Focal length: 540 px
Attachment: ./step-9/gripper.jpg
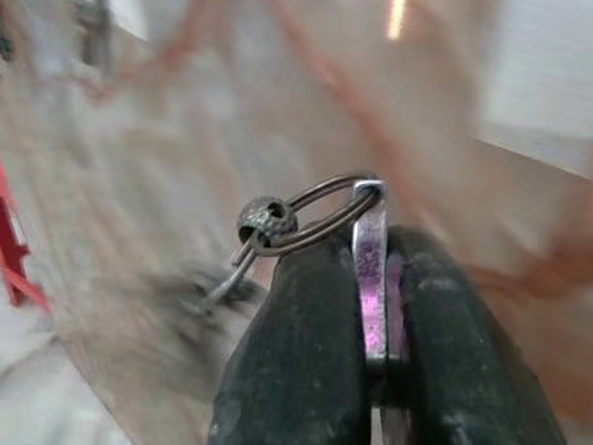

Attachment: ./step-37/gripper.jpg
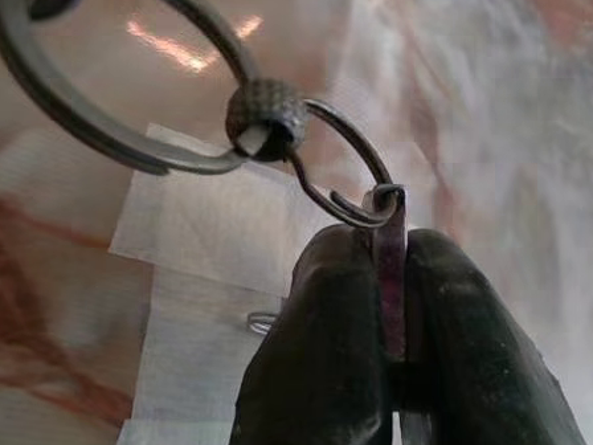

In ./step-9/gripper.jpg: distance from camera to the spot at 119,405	73.9 cm
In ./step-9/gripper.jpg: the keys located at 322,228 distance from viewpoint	8.7 cm
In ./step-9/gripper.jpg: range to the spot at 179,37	26.0 cm
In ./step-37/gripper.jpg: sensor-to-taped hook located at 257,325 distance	14.7 cm
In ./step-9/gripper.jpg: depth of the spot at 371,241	8.3 cm
